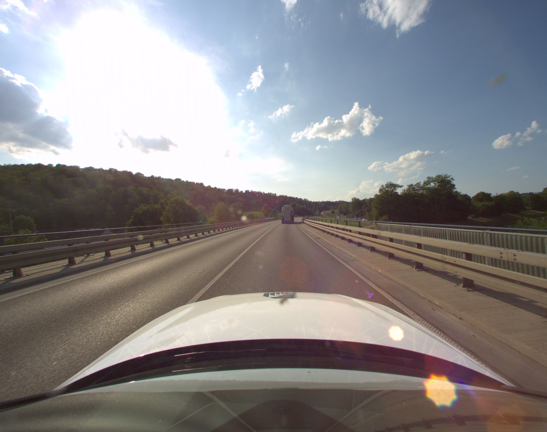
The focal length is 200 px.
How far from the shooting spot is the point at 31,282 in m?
4.56

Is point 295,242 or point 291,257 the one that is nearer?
point 291,257

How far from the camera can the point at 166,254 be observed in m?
7.75

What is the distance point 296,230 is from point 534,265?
1589cm

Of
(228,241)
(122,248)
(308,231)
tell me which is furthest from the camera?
(308,231)

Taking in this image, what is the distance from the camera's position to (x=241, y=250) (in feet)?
27.6

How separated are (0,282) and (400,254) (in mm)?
9701

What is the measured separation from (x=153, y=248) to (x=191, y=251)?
2.36 metres

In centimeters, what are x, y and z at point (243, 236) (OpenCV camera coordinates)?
(-228, 148, 1384)

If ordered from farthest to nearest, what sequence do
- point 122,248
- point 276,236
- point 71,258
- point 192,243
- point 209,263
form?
point 276,236 > point 192,243 > point 122,248 > point 71,258 > point 209,263

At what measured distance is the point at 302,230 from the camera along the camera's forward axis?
19512 mm

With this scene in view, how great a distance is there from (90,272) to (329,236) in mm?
10725

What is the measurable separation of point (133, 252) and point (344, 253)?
819 centimetres

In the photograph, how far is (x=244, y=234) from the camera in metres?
15.4

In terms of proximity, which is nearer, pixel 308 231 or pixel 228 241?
pixel 228 241

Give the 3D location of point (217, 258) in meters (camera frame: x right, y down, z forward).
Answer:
(-2.01, 1.46, 6.86)

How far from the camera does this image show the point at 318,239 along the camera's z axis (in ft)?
38.1

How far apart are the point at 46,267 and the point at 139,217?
71160 mm

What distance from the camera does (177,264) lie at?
6.11 m

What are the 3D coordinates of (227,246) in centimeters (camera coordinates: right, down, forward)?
(-236, 147, 960)

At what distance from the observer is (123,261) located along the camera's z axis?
664 centimetres

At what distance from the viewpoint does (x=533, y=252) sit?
2711 millimetres

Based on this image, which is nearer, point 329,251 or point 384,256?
point 384,256
